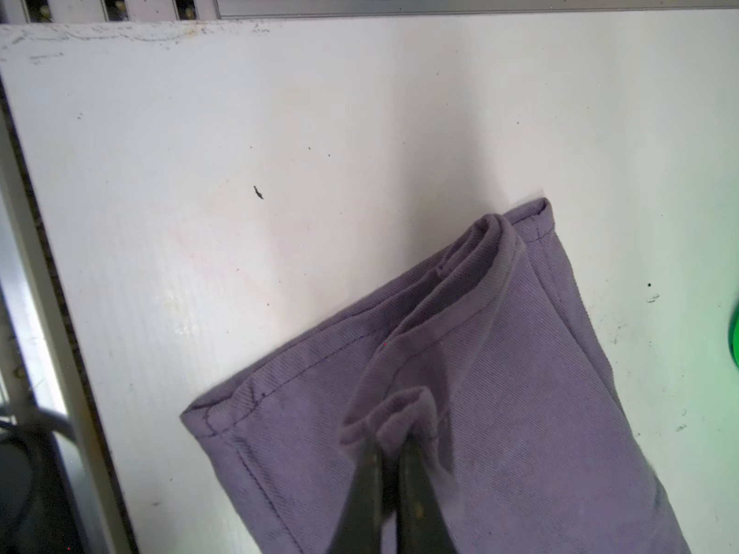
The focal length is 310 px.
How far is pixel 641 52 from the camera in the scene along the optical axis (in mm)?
202

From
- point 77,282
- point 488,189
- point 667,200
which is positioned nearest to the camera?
point 77,282

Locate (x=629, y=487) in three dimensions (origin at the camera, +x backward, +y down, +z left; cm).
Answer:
(-20.4, 13.4, -17.8)

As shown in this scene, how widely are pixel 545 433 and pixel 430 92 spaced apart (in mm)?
202

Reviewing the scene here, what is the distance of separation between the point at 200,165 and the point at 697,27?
1.153 feet

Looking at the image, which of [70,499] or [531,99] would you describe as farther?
[531,99]

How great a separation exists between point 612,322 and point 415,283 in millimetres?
149

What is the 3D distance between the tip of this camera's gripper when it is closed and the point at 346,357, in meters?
0.067

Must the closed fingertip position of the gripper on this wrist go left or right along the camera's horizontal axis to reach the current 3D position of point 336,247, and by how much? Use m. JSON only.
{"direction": "left", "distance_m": 0.022}

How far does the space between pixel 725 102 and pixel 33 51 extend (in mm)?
424

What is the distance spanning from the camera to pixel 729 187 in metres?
0.226

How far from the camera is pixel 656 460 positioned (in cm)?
21.9

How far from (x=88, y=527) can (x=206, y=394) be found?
67 mm

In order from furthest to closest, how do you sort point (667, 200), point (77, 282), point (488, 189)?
point (667, 200)
point (488, 189)
point (77, 282)

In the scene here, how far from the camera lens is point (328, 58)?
0.157m

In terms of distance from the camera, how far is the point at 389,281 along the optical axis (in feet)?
0.554

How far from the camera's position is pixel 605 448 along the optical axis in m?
0.199

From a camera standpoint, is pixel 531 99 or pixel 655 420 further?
pixel 655 420

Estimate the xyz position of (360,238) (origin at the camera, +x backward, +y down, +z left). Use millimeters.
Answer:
(-164, -19, 4)

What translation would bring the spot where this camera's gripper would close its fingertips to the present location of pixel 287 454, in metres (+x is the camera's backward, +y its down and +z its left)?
(-0.060, 0.031, 0.044)

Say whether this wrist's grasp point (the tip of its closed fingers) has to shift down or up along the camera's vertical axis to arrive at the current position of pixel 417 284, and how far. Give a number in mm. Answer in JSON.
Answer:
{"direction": "up", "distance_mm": 45}

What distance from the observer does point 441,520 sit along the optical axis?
0.063 meters

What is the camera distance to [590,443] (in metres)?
0.197

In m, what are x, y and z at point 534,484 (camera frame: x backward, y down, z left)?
(-0.188, 0.119, -0.102)

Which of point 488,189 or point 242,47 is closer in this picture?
point 242,47

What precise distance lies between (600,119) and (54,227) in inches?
11.83

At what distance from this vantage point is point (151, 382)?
14.7 cm
